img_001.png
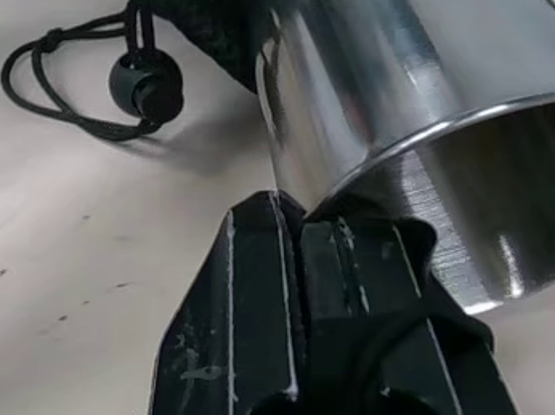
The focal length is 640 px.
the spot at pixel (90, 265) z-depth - 125 mm.
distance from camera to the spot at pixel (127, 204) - 137 mm.
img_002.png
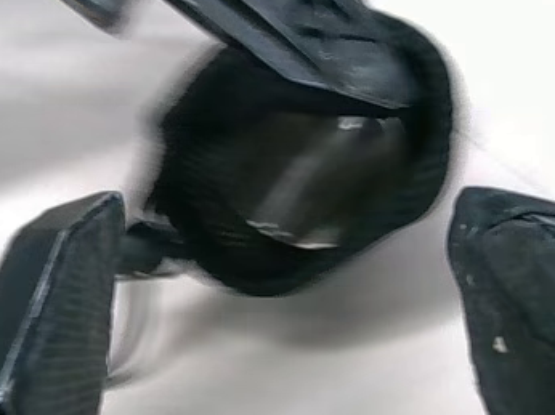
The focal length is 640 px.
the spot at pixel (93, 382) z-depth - 79 mm.
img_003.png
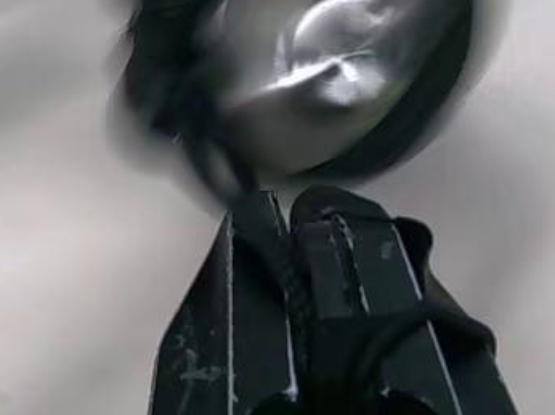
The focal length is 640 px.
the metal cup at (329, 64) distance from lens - 144 mm.
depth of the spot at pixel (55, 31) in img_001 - 182 mm.
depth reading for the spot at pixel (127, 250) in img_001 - 128 mm.
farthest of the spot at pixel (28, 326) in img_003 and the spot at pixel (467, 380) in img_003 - The spot at pixel (28, 326) in img_003.
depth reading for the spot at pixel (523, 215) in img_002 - 85 mm.
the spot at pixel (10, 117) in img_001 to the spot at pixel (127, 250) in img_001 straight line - 59 mm.
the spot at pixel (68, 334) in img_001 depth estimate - 114 mm.
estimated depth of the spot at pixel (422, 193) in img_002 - 153 mm.
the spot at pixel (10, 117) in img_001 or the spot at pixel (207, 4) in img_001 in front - The spot at pixel (207, 4) in img_001.
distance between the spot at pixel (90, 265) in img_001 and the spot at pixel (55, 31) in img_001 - 91 mm.
